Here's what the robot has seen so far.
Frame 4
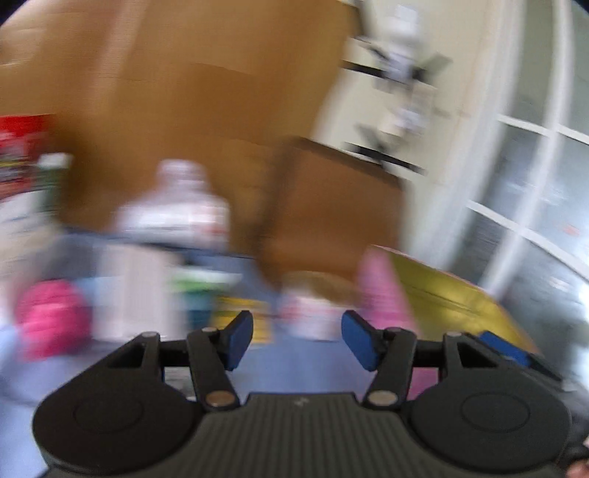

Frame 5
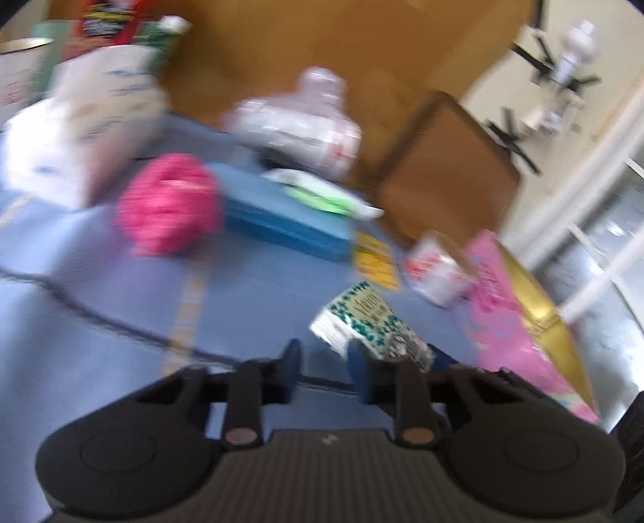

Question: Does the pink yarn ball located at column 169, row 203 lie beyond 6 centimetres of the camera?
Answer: Yes

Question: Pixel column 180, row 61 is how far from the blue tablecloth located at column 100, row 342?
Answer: ~41.4 centimetres

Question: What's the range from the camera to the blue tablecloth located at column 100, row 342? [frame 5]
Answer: ~10.6 centimetres

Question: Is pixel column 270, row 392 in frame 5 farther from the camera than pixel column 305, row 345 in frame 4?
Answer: No

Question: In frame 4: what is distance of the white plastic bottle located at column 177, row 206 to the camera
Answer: ~38.3 centimetres

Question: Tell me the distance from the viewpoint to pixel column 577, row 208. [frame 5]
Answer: ~57.2 centimetres

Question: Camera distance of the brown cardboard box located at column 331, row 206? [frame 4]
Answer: ~53.4 centimetres

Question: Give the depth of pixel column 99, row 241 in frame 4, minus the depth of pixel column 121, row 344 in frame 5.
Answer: 22.6 centimetres

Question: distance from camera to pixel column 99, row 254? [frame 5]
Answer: ~13.2 centimetres

